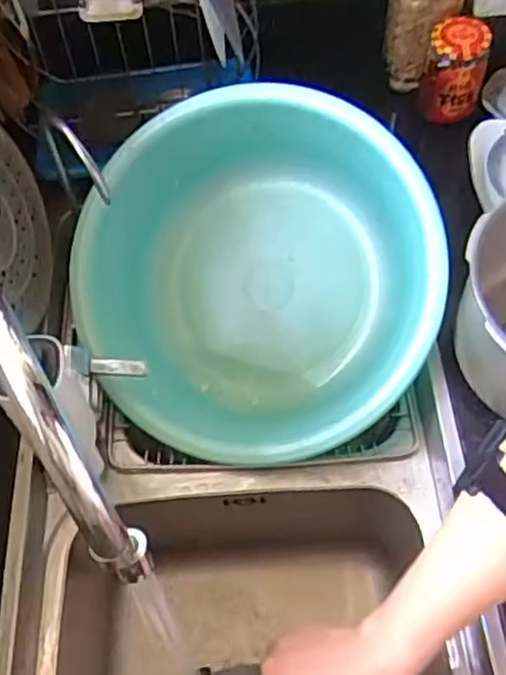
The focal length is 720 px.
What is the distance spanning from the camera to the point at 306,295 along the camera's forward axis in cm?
84.5

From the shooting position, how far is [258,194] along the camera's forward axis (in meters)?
0.819

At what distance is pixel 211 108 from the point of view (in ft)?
2.430

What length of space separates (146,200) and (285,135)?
6.59 inches

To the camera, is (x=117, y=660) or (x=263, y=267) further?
(x=117, y=660)

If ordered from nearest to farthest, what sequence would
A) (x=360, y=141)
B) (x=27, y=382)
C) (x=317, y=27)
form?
(x=27, y=382)
(x=360, y=141)
(x=317, y=27)

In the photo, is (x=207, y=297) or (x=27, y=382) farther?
(x=207, y=297)

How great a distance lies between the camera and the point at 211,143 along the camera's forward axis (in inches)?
30.29

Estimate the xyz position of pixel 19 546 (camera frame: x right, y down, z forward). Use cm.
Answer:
(-21.6, 19.3, 66.1)

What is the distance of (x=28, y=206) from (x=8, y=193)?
3.7 cm

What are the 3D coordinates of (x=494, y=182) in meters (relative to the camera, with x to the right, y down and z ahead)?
(0.271, -0.175, 0.810)

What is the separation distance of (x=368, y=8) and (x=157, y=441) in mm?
599

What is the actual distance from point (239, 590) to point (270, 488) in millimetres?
184

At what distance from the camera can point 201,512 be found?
82.8cm

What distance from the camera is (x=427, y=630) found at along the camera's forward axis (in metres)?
0.463

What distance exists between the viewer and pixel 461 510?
0.473m

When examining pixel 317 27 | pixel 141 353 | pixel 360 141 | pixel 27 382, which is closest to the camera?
pixel 27 382

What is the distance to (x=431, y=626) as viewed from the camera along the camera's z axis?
0.463 m

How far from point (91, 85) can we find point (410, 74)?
398 millimetres

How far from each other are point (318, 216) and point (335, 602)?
43.4 centimetres

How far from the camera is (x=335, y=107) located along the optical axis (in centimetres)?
72.0

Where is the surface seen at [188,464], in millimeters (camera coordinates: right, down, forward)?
(-65, 128, 721)

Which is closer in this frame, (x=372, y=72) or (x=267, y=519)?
(x=267, y=519)
